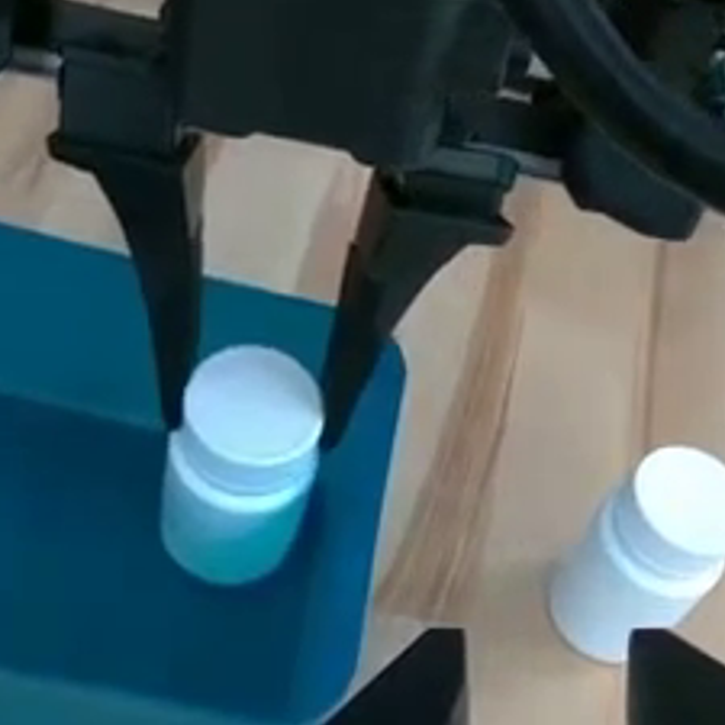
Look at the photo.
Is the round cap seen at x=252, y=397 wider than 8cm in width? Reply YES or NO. NO.
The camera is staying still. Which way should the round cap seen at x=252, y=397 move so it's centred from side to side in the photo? Right.
